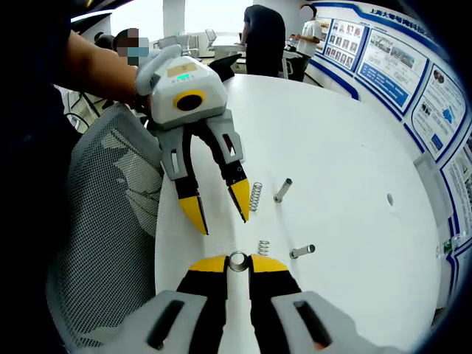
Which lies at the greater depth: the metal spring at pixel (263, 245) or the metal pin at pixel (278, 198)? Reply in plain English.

The metal pin is deeper.

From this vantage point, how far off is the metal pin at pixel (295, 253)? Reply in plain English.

I'd say 20.9cm.

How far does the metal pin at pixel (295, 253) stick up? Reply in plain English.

Its top is 5.8cm up.

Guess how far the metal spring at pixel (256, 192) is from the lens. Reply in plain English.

That's 27.7cm.

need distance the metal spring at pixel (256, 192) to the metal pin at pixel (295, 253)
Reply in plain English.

About 12.6cm, straight-line.

